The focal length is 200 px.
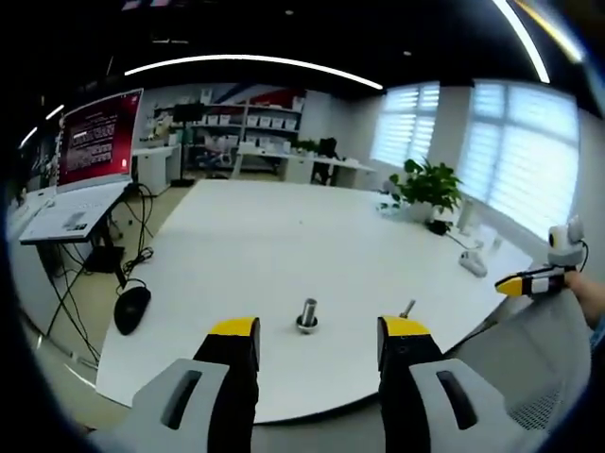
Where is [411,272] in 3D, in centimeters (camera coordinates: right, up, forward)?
(29.4, -12.8, 54.9)

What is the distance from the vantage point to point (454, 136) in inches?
85.13

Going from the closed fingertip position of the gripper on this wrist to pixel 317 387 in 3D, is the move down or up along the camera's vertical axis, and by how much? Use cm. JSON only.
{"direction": "down", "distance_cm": 17.7}

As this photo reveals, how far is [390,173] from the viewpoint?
3663mm

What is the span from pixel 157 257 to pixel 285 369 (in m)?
0.414

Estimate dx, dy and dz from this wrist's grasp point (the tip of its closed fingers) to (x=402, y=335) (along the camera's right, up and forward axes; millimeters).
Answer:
(45, -1, -43)

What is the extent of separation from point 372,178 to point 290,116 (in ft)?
9.912

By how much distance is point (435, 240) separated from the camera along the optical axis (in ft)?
2.720

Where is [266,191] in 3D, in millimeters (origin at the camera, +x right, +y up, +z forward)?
(-261, 209, 1033)

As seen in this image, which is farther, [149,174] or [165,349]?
[149,174]

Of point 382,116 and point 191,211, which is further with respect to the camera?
point 382,116

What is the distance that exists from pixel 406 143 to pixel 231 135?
4.406 m

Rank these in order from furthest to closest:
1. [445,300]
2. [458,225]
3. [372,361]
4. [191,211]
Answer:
1. [458,225]
2. [191,211]
3. [445,300]
4. [372,361]

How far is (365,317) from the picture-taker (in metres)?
0.368

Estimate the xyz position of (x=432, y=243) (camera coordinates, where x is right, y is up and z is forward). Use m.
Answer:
(0.522, -0.061, 0.780)

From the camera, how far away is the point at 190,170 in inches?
156.89

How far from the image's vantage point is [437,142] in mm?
2486

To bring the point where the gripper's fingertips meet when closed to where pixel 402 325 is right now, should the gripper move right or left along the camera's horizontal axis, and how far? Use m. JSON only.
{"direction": "right", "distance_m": 0.049}

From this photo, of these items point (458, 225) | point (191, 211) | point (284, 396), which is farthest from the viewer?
point (458, 225)

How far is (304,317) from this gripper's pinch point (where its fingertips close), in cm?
20.4

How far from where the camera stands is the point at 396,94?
11.105 feet

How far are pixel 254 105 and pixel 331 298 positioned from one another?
18.969ft

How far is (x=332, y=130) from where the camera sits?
546.9cm

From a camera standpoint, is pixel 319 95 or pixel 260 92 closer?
pixel 260 92

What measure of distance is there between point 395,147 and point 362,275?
380.0 cm

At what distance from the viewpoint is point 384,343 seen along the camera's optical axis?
8.1cm

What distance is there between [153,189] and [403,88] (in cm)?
527.7
